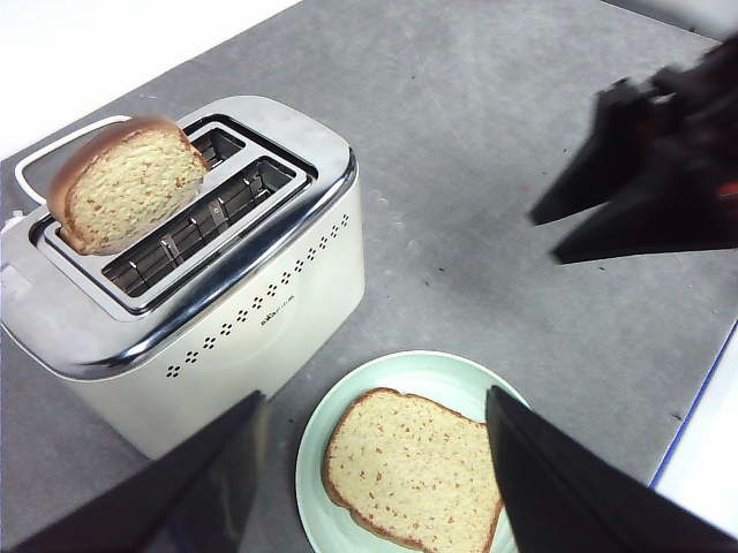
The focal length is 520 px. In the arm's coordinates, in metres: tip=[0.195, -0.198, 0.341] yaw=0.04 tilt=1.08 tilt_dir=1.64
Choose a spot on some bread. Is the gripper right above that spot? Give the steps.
Bread: pixel (140, 169)
Going straight down, the gripper lands: below the picture
Error right in the picture ≈ -0.164 m
Error up in the picture ≈ 0.226 m
Picture right, in the arm's axes = (cos(yaw), sin(yaw)) = (cos(0.04), sin(0.04)) = (0.999, 0.040)
Picture up, in the arm's axes = (-sin(yaw), cos(yaw)) = (-0.040, 0.999)
Move = error right * picture right + error up * picture up = -0.164 * (0.999, 0.040) + 0.226 * (-0.040, 0.999) = (-0.173, 0.219) m
Target = tip + move = (0.195, -0.198) + (-0.173, 0.219) = (0.022, 0.021) m
Distance to move = sqrt((-0.173)^2 + 0.219^2) = 0.279 m
Lined up (within 0.02 m)? 0.279 >= 0.02, so no
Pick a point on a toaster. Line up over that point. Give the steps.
Toaster: pixel (165, 328)
Going straight down, the gripper lands: below the picture
Error right in the picture ≈ -0.131 m
Error up in the picture ≈ 0.118 m
Picture right, in the arm's axes = (cos(yaw), sin(yaw)) = (cos(0.04), sin(0.04)) = (0.999, 0.040)
Picture up, in the arm's axes = (-sin(yaw), cos(yaw)) = (-0.040, 0.999)
Move = error right * picture right + error up * picture up = -0.131 * (0.999, 0.040) + 0.118 * (-0.040, 0.999) = (-0.136, 0.113) m
Target = tip + move = (0.195, -0.198) + (-0.136, 0.113) = (0.059, -0.085) m
Distance to move = sqrt((-0.136)^2 + 0.113^2) = 0.177 m
Lined up before moving (within 0.02 m)? 0.177 >= 0.02, so no
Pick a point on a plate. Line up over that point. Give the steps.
Plate: pixel (446, 379)
Going straight down, the gripper lands: below the picture
Error right in the picture ≈ 0.043 m
Error up in the picture ≈ 0.183 m
Picture right, in the arm's axes = (cos(yaw), sin(yaw)) = (cos(0.04), sin(0.04)) = (0.999, 0.040)
Picture up, in the arm's axes = (-sin(yaw), cos(yaw)) = (-0.040, 0.999)
Move = error right * picture right + error up * picture up = 0.043 * (0.999, 0.040) + 0.183 * (-0.040, 0.999) = (0.036, 0.185) m
Target = tip + move = (0.195, -0.198) + (0.036, 0.185) = (0.231, -0.013) m
Distance to move = sqrt(0.036^2 + 0.185^2) = 0.188 m
Lined up before moving (within 0.02 m)? 0.188 >= 0.02, so no
